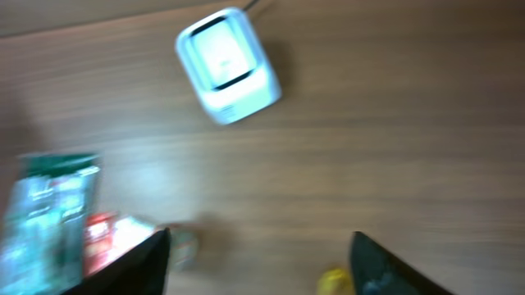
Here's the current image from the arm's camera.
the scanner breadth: 10.3 cm.
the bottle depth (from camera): 32.5 cm.
